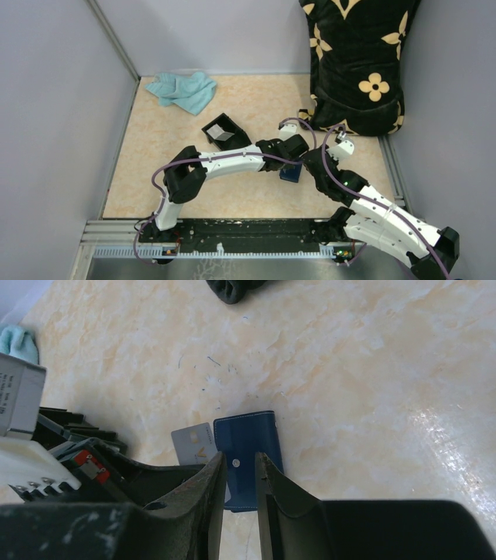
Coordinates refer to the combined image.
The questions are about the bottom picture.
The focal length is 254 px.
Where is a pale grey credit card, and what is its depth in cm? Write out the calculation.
Position in the image: (194, 444)
Endpoints: (175, 450), (214, 440)
Apparent size = sqrt((214 - 175)**2 + (450 - 440)**2) = 40 px
Physical size ~ 3.8 cm
Depth = focal length * physical size / apparent size = 254 * 3.8 / 40 = 24.1 cm
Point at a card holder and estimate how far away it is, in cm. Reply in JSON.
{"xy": [248, 449], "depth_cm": 27.5}
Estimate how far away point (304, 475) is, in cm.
26.5
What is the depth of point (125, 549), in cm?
3.6
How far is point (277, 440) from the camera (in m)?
0.270
